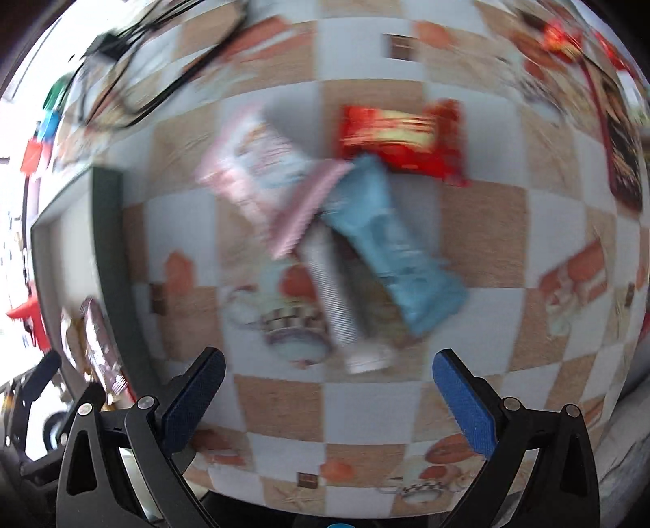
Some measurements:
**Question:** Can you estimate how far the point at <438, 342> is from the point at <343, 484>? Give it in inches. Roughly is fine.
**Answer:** roughly 7 inches

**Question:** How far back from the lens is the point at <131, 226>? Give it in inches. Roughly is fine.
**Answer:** About 6 inches.

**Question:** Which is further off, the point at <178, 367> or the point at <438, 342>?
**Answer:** The point at <178, 367>, it's more distant.

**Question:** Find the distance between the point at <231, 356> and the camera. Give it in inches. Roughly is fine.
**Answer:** Depth: 6 inches.

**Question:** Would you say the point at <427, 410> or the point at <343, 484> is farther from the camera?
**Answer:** The point at <343, 484>, it's more distant.

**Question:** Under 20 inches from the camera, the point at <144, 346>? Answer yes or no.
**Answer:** Yes.

